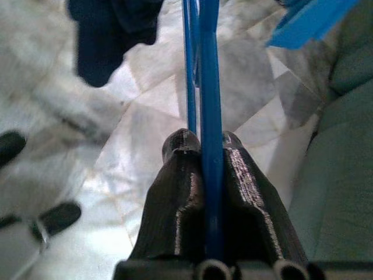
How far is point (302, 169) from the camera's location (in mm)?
830

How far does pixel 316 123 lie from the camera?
3.121 ft

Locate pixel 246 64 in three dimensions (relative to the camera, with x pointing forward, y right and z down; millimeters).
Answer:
(926, 236, -282)

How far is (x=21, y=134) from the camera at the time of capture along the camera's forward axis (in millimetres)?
629

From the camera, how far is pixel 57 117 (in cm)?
67.2

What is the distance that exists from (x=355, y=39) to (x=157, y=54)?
30.62 inches

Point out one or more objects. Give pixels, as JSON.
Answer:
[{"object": "blue hanger", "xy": [208, 87]}]

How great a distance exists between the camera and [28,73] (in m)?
0.677

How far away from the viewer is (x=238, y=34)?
948 mm

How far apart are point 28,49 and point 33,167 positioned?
34.6 cm

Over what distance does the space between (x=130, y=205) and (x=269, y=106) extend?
618mm

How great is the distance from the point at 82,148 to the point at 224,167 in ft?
2.226

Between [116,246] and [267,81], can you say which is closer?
[116,246]

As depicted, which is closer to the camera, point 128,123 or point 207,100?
point 207,100

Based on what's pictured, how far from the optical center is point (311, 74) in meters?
1.010

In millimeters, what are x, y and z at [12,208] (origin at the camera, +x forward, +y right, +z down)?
(598, -438, 181)

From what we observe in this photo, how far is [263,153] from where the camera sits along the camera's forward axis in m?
0.860

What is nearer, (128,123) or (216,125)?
(216,125)
